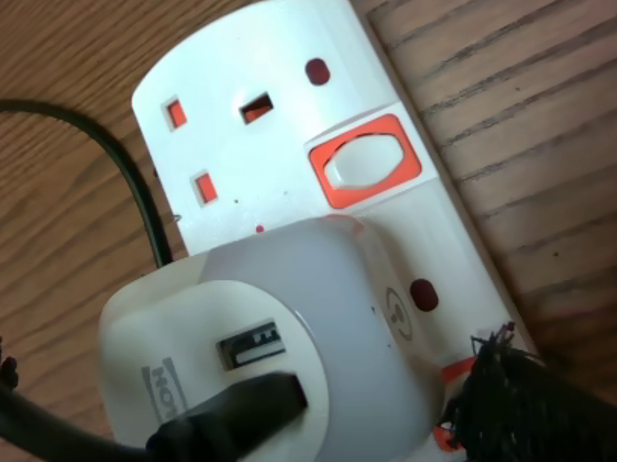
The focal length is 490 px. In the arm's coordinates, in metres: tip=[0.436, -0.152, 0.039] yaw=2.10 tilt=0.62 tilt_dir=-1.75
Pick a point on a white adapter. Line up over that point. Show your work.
White adapter: at (214, 326)
Going straight down, the gripper lands at: (237, 367)
Error right in the image ≈ -0.001 m
Error up in the image ≈ 0.010 m
Image right, in the arm's axes = (cos(yaw), sin(yaw)) = (cos(2.10), sin(2.10)) = (-0.505, 0.863)
Image up, in the arm's axes = (-sin(yaw), cos(yaw)) = (-0.863, -0.505)
Move = error right · image right + error up · image up = -0.001 · (-0.505, 0.863) + 0.010 · (-0.863, -0.505) = (-0.008, -0.006) m
New position = tip + move = (0.436, -0.152) + (-0.008, -0.006) = (0.428, -0.158) m
Distance to move = √((-0.008)² + (-0.006)²) = 0.010 m
Already lined up (within 0.02 m)? 0.010 < 0.02, so yes
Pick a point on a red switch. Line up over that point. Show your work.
Red switch: at (454, 373)
Going straight down, the gripper lands at: (237, 367)
Error right in the image ≈ 0.037 m
Error up in the image ≈ -0.003 m
Image right, in the arm's axes = (cos(yaw), sin(yaw)) = (cos(2.10), sin(2.10)) = (-0.505, 0.863)
Image up, in the arm's axes = (-sin(yaw), cos(yaw)) = (-0.863, -0.505)
Move = error right · image right + error up · image up = 0.037 · (-0.505, 0.863) + (-0.003) · (-0.863, -0.505) = (-0.016, 0.033) m
New position = tip + move = (0.436, -0.152) + (-0.016, 0.033) = (0.420, -0.119) m
Distance to move = √((-0.016)² + 0.033²) = 0.037 m
Already lined up (within 0.02 m)? 0.037 ≥ 0.02, so no
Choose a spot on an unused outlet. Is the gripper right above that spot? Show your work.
Unused outlet: at (214, 144)
Going straight down, the gripper lands at: (237, 367)
Error right in the image ≈ -0.022 m
Error up in the image ≈ 0.044 m
Image right, in the arm's axes = (cos(yaw), sin(yaw)) = (cos(2.10), sin(2.10)) = (-0.505, 0.863)
Image up, in the arm's axes = (-sin(yaw), cos(yaw)) = (-0.863, -0.505)
Move = error right · image right + error up · image up = -0.022 · (-0.505, 0.863) + 0.044 · (-0.863, -0.505) = (-0.027, -0.041) m
New position = tip + move = (0.436, -0.152) + (-0.027, -0.041) = (0.409, -0.193) m
Distance to move = √((-0.027)² + (-0.041)²) = 0.049 m
Lined up (within 0.02 m)? 0.049 ≥ 0.02, so no
